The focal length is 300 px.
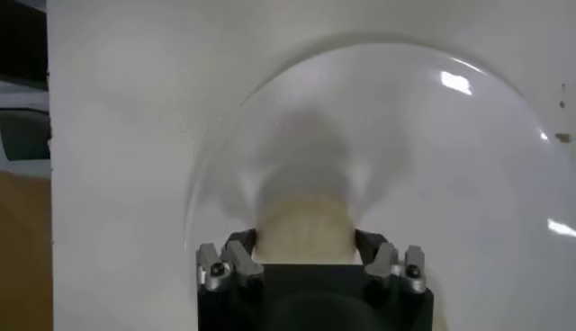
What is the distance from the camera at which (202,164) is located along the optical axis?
0.245 metres

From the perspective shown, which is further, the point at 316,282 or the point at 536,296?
the point at 536,296

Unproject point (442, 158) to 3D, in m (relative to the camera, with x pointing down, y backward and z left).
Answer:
(-0.007, -0.248, -0.127)

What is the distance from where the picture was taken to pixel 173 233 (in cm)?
24.4

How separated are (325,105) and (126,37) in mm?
176

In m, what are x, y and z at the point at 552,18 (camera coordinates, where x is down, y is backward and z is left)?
(-0.132, -0.260, -0.231)

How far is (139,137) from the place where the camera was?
0.244 m

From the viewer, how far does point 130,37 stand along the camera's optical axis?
0.245 meters

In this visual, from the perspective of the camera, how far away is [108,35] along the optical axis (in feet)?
0.802

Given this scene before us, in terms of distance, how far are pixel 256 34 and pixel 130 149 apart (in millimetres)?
143

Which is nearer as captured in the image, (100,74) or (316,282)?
(316,282)

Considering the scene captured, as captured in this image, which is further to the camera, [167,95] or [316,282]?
[167,95]

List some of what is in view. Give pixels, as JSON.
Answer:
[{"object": "bun", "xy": [304, 225]}]

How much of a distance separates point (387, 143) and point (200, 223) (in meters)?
0.169

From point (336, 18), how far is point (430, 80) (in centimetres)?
9.5

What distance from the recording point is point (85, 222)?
242mm

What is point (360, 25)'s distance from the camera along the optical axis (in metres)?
0.252

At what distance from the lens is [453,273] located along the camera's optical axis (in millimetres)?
249
